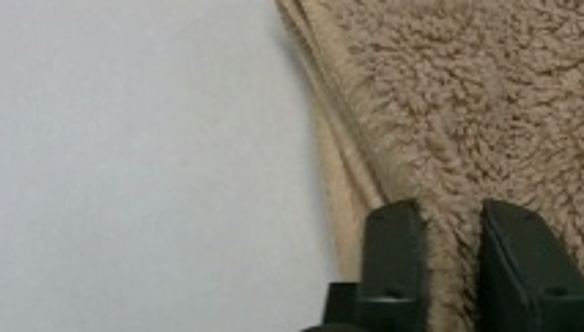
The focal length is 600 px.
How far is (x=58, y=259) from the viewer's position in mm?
149

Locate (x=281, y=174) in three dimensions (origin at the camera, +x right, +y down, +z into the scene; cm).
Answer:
(-0.2, 0.2, 14.9)

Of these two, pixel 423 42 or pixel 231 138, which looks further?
pixel 231 138

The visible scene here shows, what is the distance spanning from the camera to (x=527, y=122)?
4.13 inches

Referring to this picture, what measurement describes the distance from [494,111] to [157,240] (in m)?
0.084

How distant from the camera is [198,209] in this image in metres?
0.148

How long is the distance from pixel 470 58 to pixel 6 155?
0.401 feet

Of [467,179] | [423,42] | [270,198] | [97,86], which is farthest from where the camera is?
[97,86]

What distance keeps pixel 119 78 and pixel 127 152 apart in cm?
2.6

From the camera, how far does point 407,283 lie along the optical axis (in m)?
0.072

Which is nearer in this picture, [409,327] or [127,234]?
[409,327]

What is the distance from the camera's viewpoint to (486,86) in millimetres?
112

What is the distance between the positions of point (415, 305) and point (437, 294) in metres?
0.020

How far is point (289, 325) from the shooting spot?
128 millimetres

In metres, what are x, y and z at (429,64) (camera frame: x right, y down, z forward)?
(0.027, -0.020, 0.117)

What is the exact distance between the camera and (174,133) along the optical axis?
0.534ft

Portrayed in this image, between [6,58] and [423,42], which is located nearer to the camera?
[423,42]

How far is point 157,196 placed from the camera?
153 mm

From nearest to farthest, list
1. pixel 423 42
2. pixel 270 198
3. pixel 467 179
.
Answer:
pixel 467 179, pixel 423 42, pixel 270 198

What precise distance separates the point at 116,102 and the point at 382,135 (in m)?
0.092

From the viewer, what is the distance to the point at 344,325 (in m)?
0.069

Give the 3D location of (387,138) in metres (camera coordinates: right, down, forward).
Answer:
(0.017, -0.005, 0.105)

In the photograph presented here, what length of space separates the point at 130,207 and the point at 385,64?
7.3cm
